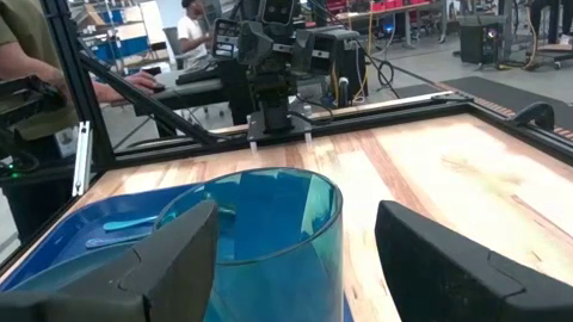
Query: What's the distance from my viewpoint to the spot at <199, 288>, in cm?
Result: 8.7cm
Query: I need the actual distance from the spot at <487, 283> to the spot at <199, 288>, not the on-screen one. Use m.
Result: 0.057m
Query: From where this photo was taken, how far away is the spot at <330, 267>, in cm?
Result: 16.0cm
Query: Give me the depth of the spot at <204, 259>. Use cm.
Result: 9.0cm
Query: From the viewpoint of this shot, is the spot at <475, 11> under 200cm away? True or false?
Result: False
